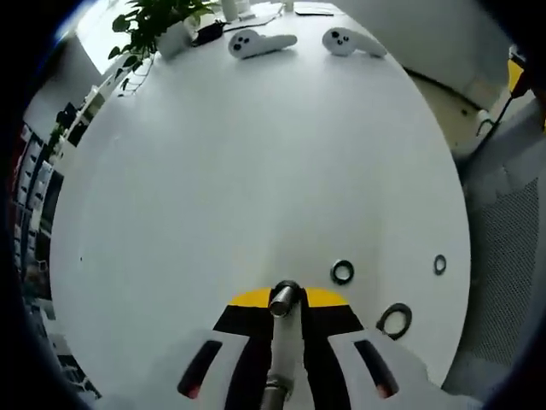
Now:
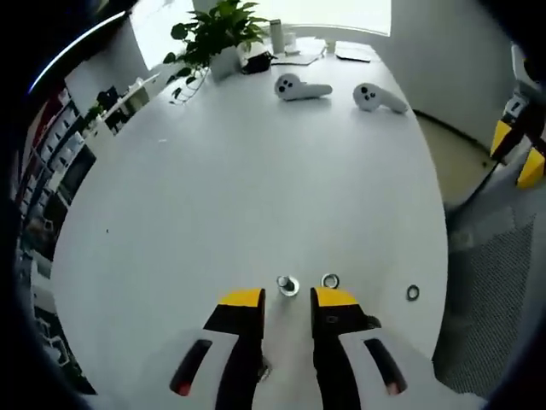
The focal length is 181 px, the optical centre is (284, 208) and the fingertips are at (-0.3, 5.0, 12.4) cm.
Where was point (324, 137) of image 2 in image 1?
[296, 89]
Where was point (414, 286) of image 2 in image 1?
[440, 256]
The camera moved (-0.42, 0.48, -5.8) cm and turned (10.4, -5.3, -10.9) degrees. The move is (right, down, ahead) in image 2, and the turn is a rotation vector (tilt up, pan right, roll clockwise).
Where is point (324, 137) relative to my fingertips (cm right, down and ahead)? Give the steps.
Match in image 1: (296, 89)
Lens distortion: too large to triangulate
Depth by eye ~ 28.6 cm
Right of the camera ~ 6.8 cm
Down from the camera ~ -12.0 cm
From the fingertips = (right, down, depth) - fingertips = (6.8, -12.0, 28.6) - (-0.3, 5.0, 12.4) = (7.1, -17.0, 16.2) cm
Between the fingers? no
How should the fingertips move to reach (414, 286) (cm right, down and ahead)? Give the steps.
Match in image 1: (440, 256)
Lens distortion: too large to triangulate
Depth by eye ~ 15.5 cm
Right of the camera ~ 15.1 cm
Down from the camera ~ 9.0 cm
From the fingertips = (right, down, depth) - fingertips = (15.1, 9.0, 15.5) - (-0.3, 5.0, 12.4) = (15.4, 4.0, 3.1) cm
Between the fingers? no
